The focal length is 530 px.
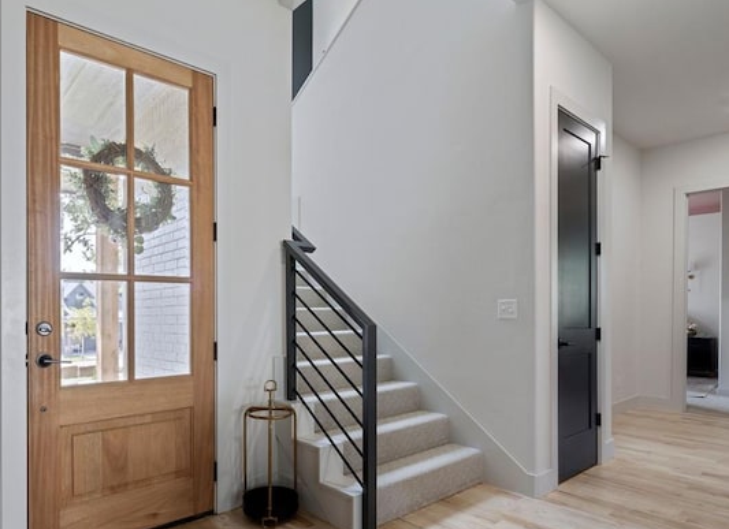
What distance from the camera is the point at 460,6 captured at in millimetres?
3589

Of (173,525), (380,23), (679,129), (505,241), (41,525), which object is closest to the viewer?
(41,525)

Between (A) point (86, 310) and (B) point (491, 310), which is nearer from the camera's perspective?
(A) point (86, 310)

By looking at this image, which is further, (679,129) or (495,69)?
(679,129)

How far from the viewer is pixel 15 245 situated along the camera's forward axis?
2084mm

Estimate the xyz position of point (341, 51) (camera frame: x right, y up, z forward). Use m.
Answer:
(-0.21, 1.88, 4.64)

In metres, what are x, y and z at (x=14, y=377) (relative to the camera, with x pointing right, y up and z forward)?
(-1.38, -0.45, 2.06)

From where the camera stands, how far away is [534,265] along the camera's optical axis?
309cm

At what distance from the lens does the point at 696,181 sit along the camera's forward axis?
550 centimetres

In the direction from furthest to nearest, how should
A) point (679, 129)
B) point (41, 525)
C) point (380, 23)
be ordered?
point (679, 129), point (380, 23), point (41, 525)

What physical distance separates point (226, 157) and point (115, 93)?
1.98ft

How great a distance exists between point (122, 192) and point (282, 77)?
119 cm

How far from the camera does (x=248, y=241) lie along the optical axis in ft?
9.47

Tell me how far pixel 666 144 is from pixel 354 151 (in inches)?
140

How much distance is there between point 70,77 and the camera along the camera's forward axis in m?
2.27

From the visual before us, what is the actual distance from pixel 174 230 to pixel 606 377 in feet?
10.0

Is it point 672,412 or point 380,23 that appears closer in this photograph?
point 380,23

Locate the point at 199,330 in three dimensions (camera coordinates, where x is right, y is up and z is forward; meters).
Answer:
(-0.84, -0.33, 2.67)

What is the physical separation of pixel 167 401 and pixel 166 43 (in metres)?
1.75

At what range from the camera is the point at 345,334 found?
3865 millimetres

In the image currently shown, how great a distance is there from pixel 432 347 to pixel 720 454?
232cm

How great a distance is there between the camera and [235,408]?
279 centimetres

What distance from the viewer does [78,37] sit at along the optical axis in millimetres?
2290
